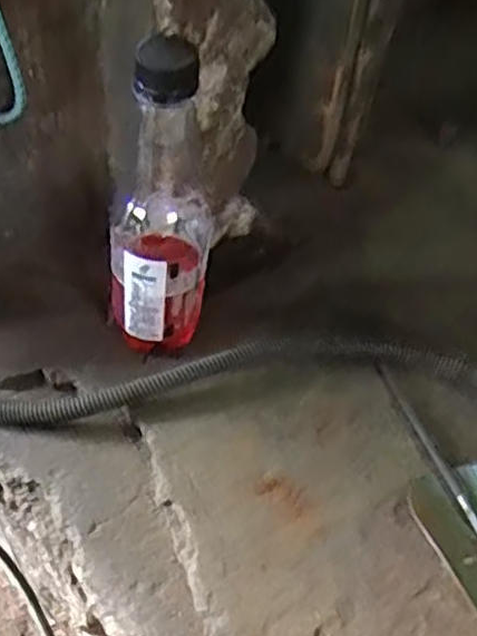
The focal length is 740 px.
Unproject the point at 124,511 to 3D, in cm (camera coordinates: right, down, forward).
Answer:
(-6.7, 11.4, 42.2)

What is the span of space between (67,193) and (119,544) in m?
0.248

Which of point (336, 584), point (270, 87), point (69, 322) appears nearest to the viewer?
point (336, 584)

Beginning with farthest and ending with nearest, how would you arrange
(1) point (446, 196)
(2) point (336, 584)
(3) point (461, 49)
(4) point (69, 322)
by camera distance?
(3) point (461, 49), (1) point (446, 196), (4) point (69, 322), (2) point (336, 584)

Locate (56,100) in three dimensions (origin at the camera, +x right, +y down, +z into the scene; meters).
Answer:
(-0.114, -0.134, 0.469)

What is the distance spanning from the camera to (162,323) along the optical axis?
45.3 cm

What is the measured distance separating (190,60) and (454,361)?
0.874 ft

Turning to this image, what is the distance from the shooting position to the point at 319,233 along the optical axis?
1.929ft

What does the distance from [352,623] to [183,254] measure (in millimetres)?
217

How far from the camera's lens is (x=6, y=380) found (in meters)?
0.472

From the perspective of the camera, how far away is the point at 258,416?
46.2cm

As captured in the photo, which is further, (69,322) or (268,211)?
(268,211)

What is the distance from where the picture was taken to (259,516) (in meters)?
0.417

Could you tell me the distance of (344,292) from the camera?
21.36 inches

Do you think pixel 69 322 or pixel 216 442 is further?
pixel 69 322

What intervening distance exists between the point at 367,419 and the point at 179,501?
0.428 feet

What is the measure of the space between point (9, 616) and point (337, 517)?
322 mm

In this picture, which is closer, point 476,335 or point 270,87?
point 476,335

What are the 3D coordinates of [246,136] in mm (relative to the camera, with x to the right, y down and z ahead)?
(4, -124, 535)

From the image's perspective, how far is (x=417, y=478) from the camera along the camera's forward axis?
0.441m

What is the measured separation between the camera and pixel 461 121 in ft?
2.268

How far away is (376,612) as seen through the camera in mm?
385

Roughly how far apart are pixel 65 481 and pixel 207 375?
4.37 inches
